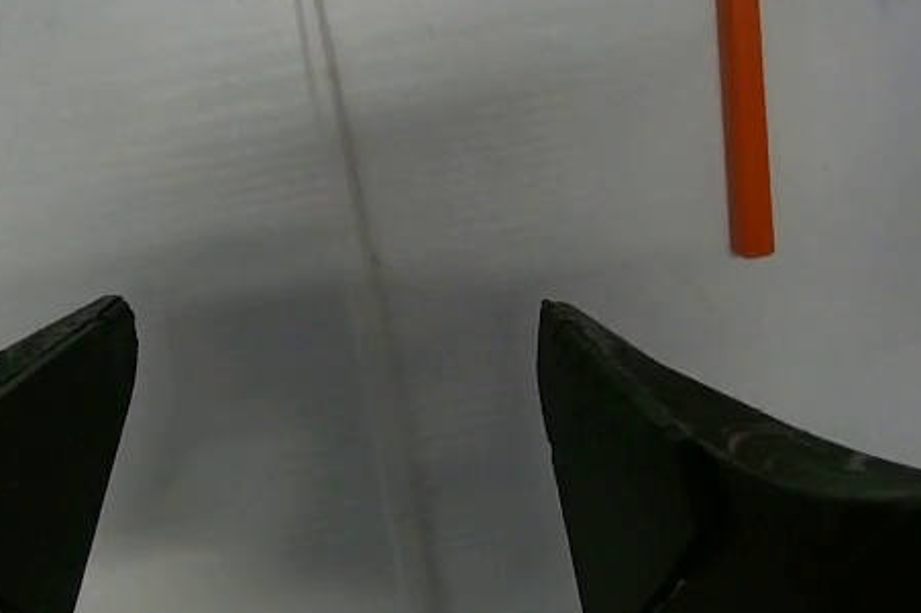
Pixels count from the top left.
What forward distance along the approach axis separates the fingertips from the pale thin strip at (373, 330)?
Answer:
10 millimeters
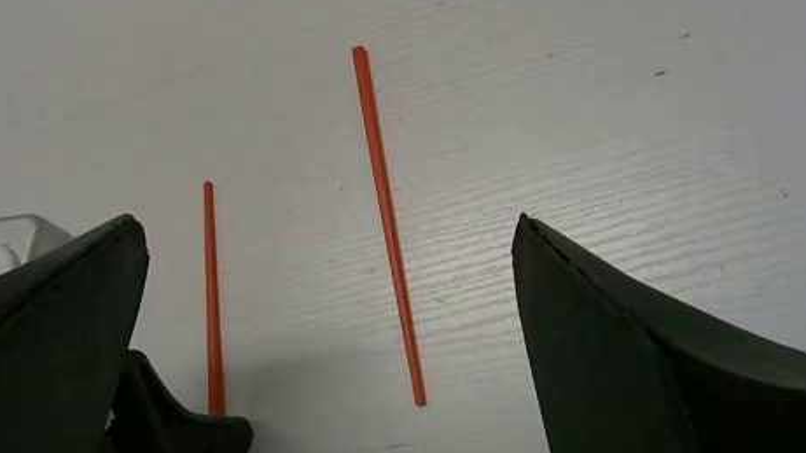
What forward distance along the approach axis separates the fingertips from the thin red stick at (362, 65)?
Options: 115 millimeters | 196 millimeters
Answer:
196 millimeters
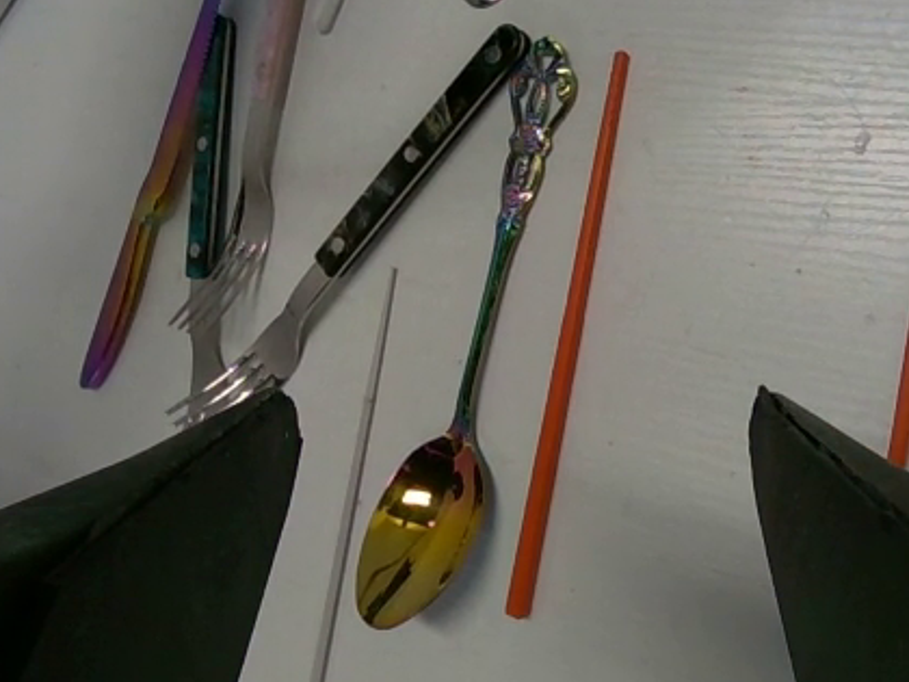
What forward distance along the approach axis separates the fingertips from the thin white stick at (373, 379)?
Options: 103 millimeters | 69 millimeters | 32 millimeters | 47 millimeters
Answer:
103 millimeters
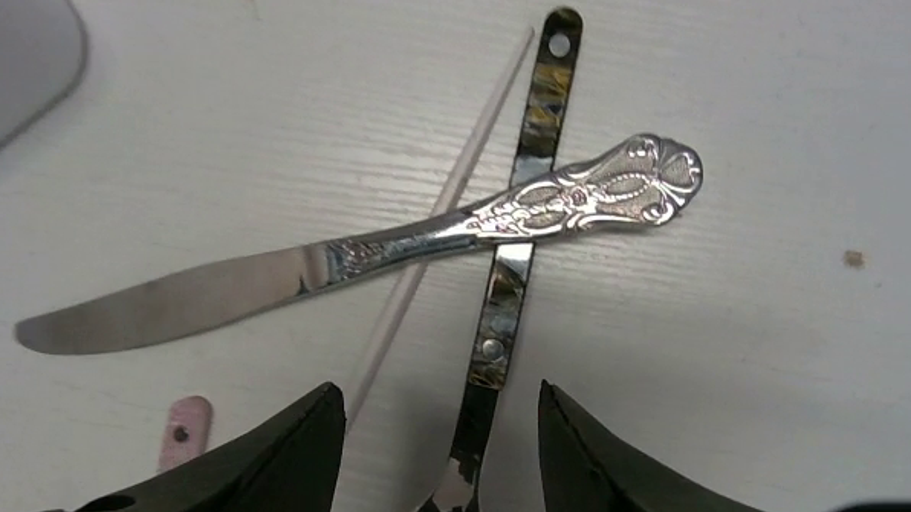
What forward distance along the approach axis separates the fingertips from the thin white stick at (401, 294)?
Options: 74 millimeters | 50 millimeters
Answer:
50 millimeters
